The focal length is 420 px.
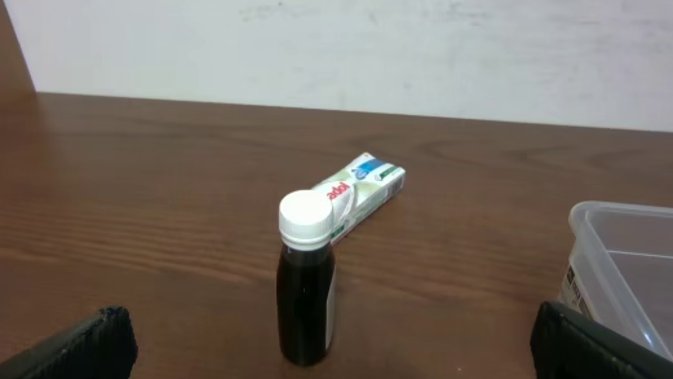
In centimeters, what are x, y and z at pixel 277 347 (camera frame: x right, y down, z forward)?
(-4.0, 10.6, 28.4)

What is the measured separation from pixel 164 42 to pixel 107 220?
1.037 feet

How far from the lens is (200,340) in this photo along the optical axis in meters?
0.28

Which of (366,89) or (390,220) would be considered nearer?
(390,220)

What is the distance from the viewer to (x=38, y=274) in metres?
0.33

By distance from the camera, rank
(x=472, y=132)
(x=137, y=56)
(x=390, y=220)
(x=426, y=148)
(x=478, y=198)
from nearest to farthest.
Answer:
(x=390, y=220), (x=478, y=198), (x=426, y=148), (x=472, y=132), (x=137, y=56)

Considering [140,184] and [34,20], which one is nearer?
[140,184]

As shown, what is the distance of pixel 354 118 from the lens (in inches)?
23.36

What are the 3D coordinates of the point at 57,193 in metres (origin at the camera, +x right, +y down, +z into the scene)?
(-0.288, 0.004, 0.421)

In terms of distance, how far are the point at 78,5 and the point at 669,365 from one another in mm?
717

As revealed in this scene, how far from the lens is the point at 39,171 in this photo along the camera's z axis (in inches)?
17.90

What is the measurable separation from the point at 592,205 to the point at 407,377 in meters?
0.16

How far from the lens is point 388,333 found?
297 millimetres

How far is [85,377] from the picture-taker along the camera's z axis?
7.7 cm

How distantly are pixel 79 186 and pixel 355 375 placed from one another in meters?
0.35

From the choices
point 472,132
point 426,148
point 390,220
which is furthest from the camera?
point 472,132

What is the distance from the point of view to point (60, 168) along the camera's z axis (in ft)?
1.51

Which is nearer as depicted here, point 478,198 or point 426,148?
point 478,198

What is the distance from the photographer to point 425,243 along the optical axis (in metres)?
0.38

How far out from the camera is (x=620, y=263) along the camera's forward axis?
0.28 metres

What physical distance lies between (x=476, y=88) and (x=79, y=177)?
0.51 metres

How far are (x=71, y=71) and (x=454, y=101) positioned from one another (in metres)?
0.58

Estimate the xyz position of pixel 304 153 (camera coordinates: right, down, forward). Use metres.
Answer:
(-0.039, -0.044, 0.506)
